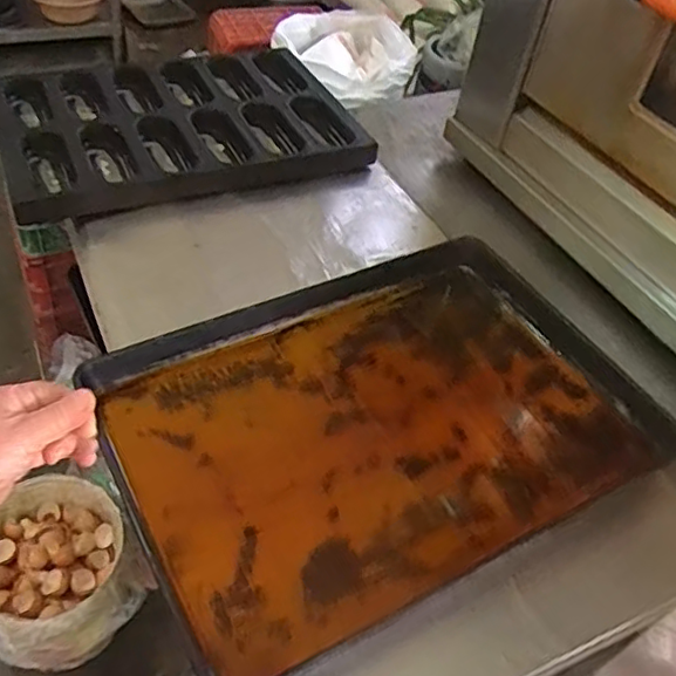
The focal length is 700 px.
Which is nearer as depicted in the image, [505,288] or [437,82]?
[505,288]

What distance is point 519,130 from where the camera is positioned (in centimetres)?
122.8

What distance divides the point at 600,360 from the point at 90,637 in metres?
0.928

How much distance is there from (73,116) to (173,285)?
1.394 feet

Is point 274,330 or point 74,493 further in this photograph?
point 74,493

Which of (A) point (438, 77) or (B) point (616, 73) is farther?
(A) point (438, 77)

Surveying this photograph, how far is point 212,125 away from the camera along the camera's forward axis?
125.2 cm

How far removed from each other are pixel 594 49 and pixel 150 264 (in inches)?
28.45

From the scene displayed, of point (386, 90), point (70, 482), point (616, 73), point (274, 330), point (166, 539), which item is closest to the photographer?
point (166, 539)

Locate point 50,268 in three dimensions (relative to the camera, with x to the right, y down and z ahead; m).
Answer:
(-0.643, -0.154, 1.520)

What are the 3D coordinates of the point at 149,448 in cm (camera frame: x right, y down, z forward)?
(-20.7, 12.0, 76.3)

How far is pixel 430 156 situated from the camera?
140.2 cm

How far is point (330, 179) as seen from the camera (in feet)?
3.929

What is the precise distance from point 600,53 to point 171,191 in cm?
67.1

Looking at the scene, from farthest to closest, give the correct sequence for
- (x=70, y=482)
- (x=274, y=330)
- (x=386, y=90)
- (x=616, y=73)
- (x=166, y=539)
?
(x=386, y=90) > (x=70, y=482) > (x=616, y=73) > (x=274, y=330) > (x=166, y=539)

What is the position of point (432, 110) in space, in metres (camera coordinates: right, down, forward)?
(0.206, -0.496, 1.520)

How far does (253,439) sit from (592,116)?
0.735m

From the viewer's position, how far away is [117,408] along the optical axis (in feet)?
2.627

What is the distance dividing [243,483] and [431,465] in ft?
0.706

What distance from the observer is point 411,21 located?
2.115 m

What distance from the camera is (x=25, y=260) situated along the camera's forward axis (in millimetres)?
1473

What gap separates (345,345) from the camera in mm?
921

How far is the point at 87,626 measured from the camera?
45.73 inches
